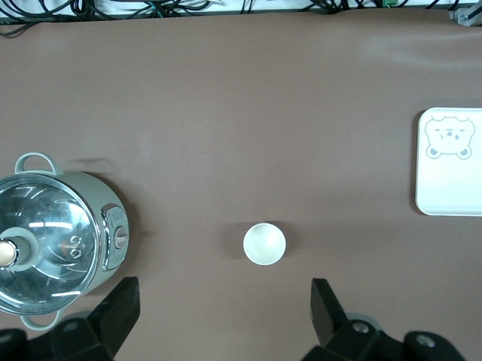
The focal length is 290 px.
The cup at (x=265, y=241) has a width of 0.078 metres.
In this image, the depth of the cup at (x=265, y=241) is roughly 0.547 metres.
